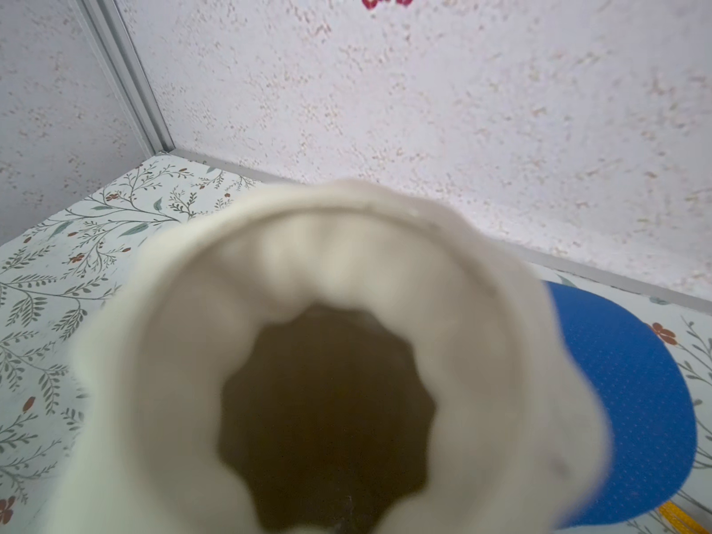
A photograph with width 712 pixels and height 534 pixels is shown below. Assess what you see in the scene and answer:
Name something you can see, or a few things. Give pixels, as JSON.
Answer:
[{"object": "vase", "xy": [192, 323]}]

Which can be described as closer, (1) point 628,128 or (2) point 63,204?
(1) point 628,128

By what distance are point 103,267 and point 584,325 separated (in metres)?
0.41

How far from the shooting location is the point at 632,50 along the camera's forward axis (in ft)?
0.71

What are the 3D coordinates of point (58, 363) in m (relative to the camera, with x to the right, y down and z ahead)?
(-0.238, 0.072, 0.219)

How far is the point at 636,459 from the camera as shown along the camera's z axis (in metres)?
0.17

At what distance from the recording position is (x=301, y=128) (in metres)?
0.36

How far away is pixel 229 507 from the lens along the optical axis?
72 mm

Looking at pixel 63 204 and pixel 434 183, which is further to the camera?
pixel 63 204

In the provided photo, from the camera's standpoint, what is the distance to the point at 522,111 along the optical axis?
264mm

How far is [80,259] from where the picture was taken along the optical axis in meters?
0.29

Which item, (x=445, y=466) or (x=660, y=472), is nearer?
(x=445, y=466)

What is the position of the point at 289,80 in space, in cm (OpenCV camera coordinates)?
(-7.7, -19.8, 33.0)

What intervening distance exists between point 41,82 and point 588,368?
0.61m

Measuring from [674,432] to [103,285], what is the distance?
1.417 ft

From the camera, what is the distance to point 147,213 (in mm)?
342

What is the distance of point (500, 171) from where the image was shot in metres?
0.30

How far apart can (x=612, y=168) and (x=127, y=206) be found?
50.7 centimetres
